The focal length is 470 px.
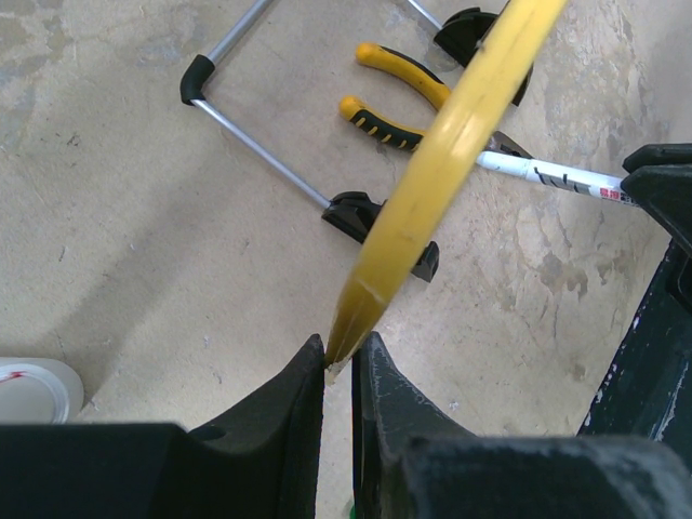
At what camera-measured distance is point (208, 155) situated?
25.1 cm

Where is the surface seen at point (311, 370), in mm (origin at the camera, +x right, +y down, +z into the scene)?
(-8, 25, 107)

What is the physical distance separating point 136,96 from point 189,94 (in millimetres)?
26

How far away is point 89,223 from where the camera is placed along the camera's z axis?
0.747 ft

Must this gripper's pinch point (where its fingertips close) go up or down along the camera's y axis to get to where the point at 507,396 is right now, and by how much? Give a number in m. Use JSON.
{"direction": "down", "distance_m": 0.065}

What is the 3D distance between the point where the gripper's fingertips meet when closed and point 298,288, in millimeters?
114

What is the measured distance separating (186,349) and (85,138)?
11.4cm

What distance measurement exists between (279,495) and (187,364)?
0.200m

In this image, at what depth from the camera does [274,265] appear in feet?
0.839

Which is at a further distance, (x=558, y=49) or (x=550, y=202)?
(x=558, y=49)

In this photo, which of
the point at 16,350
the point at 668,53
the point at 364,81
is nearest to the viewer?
the point at 16,350

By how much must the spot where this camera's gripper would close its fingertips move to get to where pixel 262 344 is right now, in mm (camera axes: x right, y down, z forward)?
(-44, 19, 100)

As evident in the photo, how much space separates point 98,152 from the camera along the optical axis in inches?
9.17

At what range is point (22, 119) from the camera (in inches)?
8.80

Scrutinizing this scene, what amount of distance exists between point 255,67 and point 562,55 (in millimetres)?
244

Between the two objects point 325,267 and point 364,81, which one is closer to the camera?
point 325,267

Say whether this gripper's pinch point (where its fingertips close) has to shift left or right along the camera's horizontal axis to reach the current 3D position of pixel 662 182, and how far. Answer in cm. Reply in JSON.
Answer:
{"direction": "right", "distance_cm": 12.5}

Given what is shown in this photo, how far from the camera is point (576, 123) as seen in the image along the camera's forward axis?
351mm

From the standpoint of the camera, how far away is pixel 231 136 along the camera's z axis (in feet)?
0.840

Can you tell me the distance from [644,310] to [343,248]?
0.837 feet

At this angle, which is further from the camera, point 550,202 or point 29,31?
point 550,202

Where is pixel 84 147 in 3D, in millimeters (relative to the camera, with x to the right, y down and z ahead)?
(-126, -54, 231)

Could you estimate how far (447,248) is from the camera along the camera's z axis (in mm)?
296

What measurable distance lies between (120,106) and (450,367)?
234 mm

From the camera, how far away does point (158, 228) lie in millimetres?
238

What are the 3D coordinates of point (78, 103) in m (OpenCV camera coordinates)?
(-0.130, -0.076, 0.232)

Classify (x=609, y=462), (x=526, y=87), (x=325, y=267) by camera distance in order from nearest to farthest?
(x=609, y=462) → (x=325, y=267) → (x=526, y=87)
